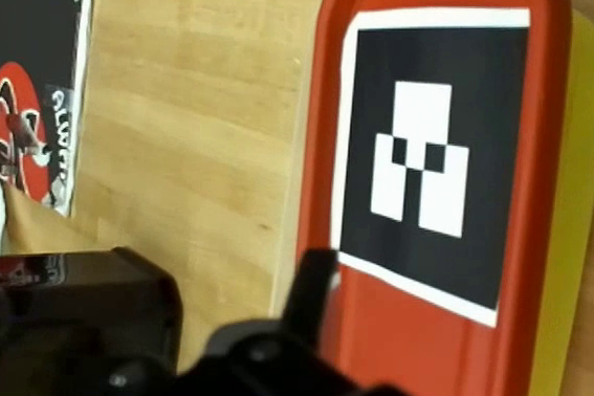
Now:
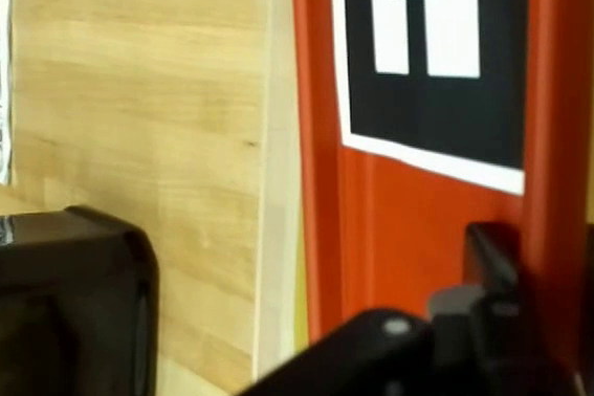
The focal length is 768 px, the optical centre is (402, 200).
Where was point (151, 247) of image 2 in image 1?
[178, 293]
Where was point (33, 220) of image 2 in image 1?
[84, 260]
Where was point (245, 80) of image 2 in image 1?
[264, 174]
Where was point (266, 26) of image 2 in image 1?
[284, 136]
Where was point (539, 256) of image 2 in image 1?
moved
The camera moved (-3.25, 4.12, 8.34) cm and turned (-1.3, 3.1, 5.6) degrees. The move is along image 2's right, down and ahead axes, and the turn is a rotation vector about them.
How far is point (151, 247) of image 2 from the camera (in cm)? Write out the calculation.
Same point in image 1: (178, 293)
Lens distortion: small
Without the rotation = (178, 293) rotated by (1.3, -3.1, -5.6) degrees = (142, 301)
Parallax in y = 301 - 247 = 54 px
Pixels from centre = 301 - 200 = 101 px
Depth = (focal length * move down - pixels from centre * move ahead) / parallax = (768 * 4.12 - 101 * 8.34) / 54 = (3164.16 - 842.34) / 54 = 2321.82 / 54 = 43.0 cm
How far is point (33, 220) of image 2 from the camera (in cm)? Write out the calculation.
Same point in image 1: (84, 260)
Lens distortion: small
Without the rotation = (84, 260) rotated by (1.3, -3.1, -5.6) degrees = (42, 277)
Parallax in y = 277 - 220 = 57 px
Pixels from centre = 277 - 200 = 77 px
Depth = (focal length * move down - pixels from centre * move ahead) / parallax = (768 * 4.12 - 77 * 8.34) / 57 = (3164.16 - 642.18) / 57 = 2521.98 / 57 = 44.2 cm
